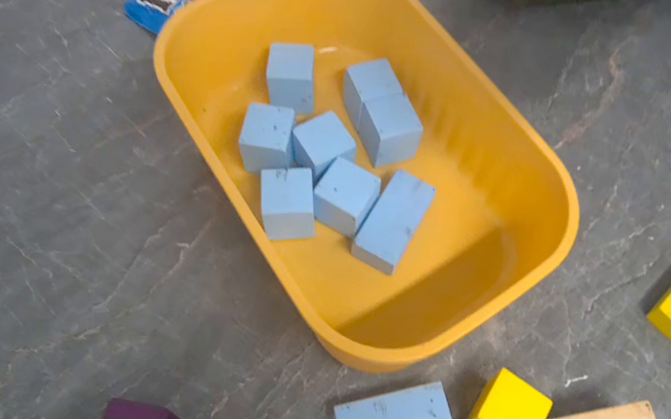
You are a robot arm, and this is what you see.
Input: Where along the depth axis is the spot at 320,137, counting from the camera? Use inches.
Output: ~12.7 inches.
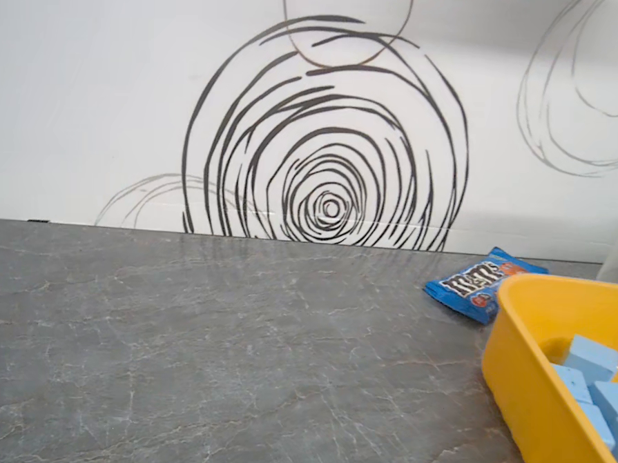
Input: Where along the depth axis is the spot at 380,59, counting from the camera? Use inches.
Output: ~19.3 inches.
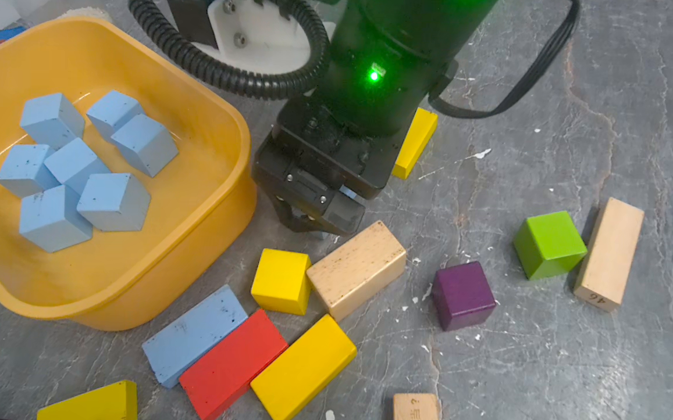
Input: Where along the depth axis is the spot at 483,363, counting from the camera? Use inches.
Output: ~9.3 inches.
